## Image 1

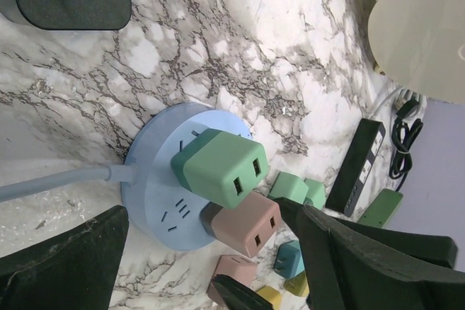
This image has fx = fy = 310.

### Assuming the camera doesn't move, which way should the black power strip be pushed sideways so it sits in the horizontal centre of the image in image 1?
left

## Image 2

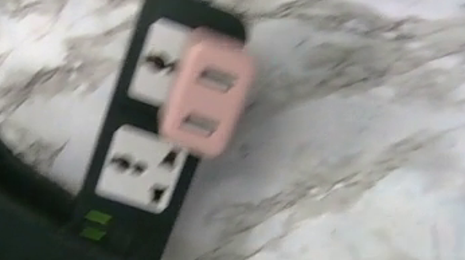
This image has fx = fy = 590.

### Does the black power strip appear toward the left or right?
left

